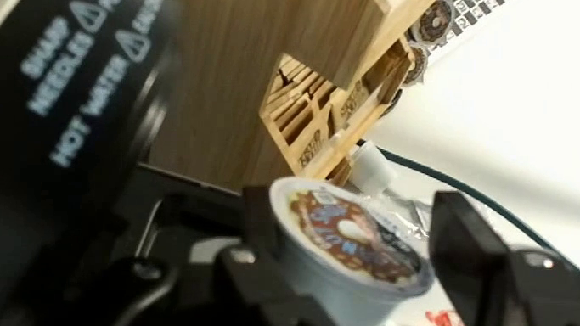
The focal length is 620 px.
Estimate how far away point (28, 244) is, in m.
0.099
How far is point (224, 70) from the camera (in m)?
0.364
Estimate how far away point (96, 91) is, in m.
0.103
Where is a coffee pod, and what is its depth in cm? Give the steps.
Position in the image: (350, 260)
Endpoints: (272, 185), (398, 304)
Size in pixels = √((398 - 272)² + (304 - 185)²) = 173 px
Physical size ≈ 4.5 cm
Depth = focal length × physical size / size in pixels = 620 × 4.5 / 173 = 16.1 cm
